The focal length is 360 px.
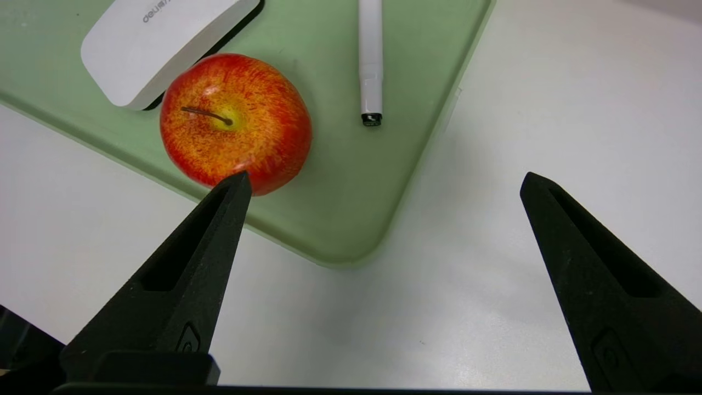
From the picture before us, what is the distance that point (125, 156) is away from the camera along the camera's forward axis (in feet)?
0.862

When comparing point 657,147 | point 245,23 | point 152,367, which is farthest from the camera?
point 245,23

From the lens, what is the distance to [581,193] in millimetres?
215

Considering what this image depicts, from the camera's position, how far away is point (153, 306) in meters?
0.066

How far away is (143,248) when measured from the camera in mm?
258

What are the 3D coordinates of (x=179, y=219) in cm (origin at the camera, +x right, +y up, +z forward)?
(-12.5, -1.4, 25.4)

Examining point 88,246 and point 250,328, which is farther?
point 88,246

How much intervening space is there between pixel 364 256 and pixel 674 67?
219mm

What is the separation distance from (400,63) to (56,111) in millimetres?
265

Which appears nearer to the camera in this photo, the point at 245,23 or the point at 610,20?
the point at 610,20

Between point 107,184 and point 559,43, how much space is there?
1.080ft

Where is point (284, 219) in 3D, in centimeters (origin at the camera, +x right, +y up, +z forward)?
(-4.7, -1.3, 24.1)

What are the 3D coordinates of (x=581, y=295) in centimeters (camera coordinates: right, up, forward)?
(5.3, -2.2, 8.2)

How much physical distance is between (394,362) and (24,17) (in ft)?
1.268

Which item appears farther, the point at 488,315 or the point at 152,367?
the point at 488,315

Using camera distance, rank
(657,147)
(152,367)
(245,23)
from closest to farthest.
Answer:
(152,367)
(657,147)
(245,23)

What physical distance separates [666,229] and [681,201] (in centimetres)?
1.8

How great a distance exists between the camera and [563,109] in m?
0.219

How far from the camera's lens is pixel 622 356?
68mm

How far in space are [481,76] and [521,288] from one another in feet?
0.445

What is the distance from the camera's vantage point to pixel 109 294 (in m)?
0.260

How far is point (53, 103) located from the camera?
275 millimetres

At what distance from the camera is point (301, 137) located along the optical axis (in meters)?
0.193
